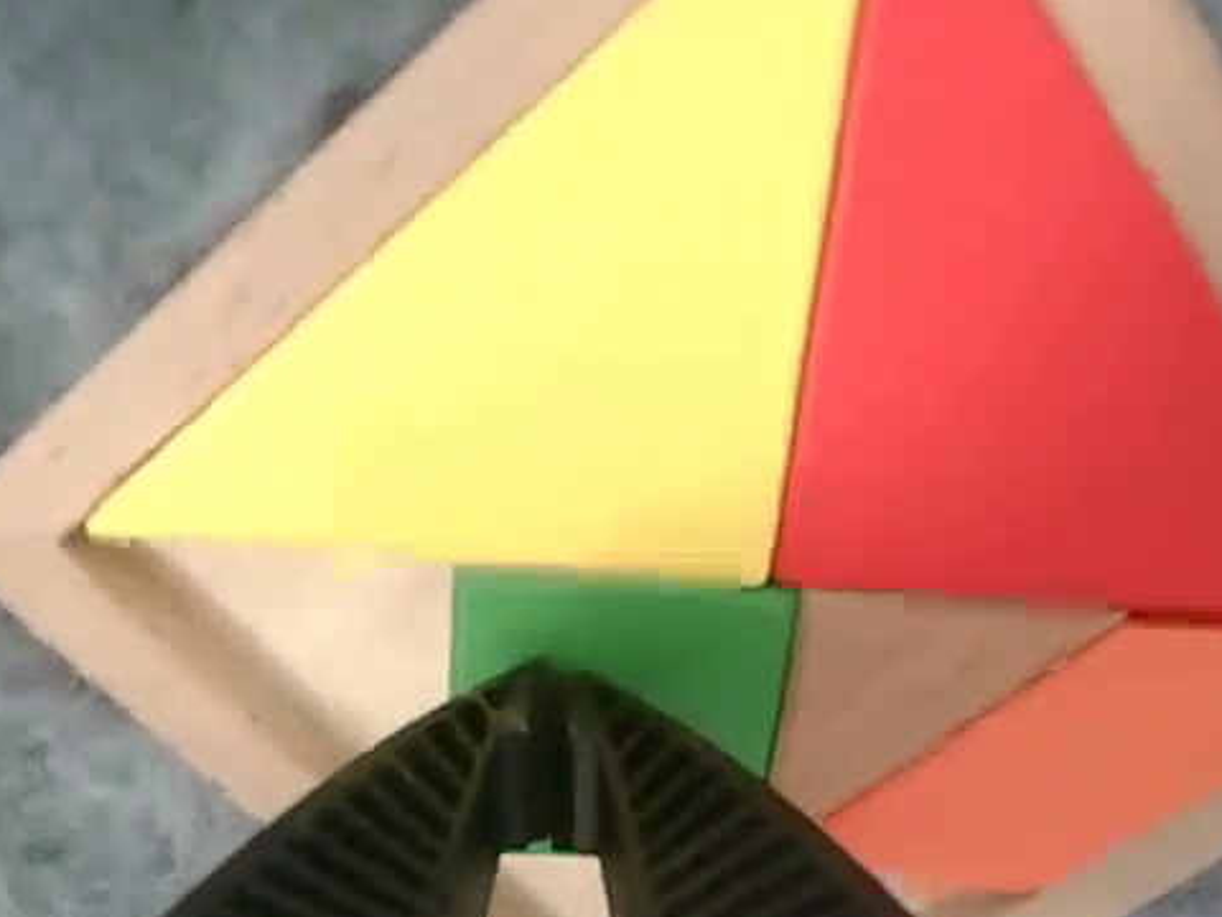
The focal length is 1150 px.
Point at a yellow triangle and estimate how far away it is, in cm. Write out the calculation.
Position in the image: (553, 378)
Edges: (452, 184), (773, 533)
Span in pixels = √((773 - 452)² + (533 - 184)²) = 474 px
Actual span ≈ 4.5 cm
Distance from the camera = focal length × actual span / span in pixels = 1150 × 4.5 / 474 = 10.9 cm
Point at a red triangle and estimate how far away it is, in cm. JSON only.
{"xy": [1039, 416], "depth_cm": 11.1}
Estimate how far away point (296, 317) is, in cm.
10.9
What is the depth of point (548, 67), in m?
0.100
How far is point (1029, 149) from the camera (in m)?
0.102
